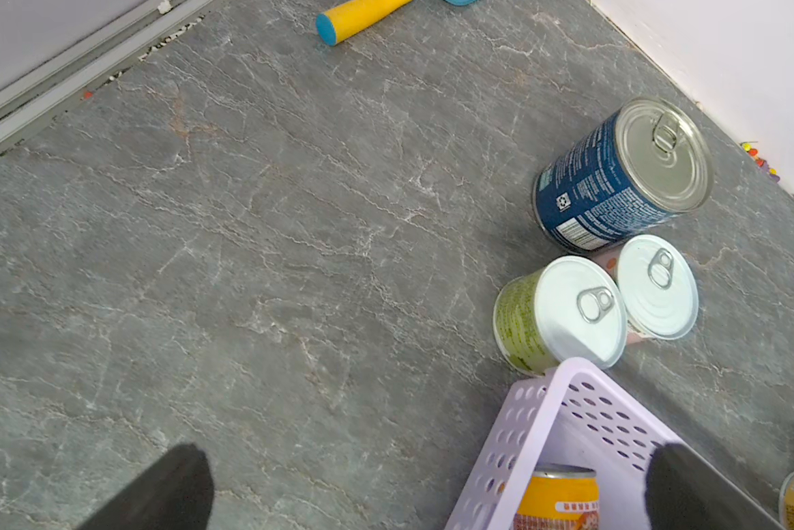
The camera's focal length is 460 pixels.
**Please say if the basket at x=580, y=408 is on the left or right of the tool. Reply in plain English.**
Horizontally, the basket at x=580, y=408 is offset from the gripper to the right.

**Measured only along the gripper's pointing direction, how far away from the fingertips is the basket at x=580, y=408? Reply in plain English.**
The approach depth from the fingertips to the basket at x=580, y=408 is about 17.0 cm.

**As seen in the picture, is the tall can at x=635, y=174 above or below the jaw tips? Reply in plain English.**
In the picture, the tall can at x=635, y=174 is above the jaw tips.

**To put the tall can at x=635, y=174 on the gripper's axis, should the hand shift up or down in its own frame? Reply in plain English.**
In the gripper's own frame, pointing straight at the tall can at x=635, y=174 requires the gripper to move down.

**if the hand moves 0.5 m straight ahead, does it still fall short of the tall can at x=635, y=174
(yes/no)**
No.

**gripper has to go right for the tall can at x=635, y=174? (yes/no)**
Yes.

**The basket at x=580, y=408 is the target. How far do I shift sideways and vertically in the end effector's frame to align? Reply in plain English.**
In gripper coordinates, pointing the fingers straight at the basket at x=580, y=408 calls for a shift of 11.4 cm right and 17.9 cm down.

